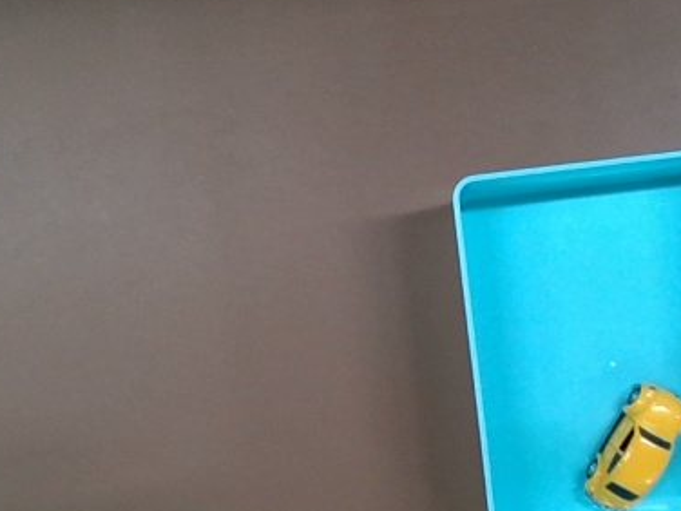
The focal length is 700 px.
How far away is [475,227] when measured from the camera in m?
0.567

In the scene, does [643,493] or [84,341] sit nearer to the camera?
[643,493]

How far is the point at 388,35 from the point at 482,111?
0.317ft

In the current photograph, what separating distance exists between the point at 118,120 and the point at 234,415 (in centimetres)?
25.8

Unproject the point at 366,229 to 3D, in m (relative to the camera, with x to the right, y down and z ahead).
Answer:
(0.022, -0.021, 0.574)

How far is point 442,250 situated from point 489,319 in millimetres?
69

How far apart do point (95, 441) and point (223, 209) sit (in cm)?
22.2

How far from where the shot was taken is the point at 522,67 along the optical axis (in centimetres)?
56.0

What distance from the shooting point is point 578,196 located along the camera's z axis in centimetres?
55.9

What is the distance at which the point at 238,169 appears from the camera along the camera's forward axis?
58.3cm

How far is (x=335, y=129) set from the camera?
1.886 feet

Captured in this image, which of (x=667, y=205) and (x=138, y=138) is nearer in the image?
(x=667, y=205)

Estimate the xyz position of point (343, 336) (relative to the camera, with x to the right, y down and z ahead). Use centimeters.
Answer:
(0.3, 6.7, 57.8)

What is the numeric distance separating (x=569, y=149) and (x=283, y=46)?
24.5cm

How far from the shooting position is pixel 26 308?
1.975ft

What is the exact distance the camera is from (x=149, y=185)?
0.590 meters

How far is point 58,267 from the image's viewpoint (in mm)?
599

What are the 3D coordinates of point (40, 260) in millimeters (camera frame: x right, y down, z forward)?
(-243, 5, 600)

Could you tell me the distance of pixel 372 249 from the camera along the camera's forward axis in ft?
1.884

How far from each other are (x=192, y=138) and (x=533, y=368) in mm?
336

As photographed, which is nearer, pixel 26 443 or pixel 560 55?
pixel 560 55
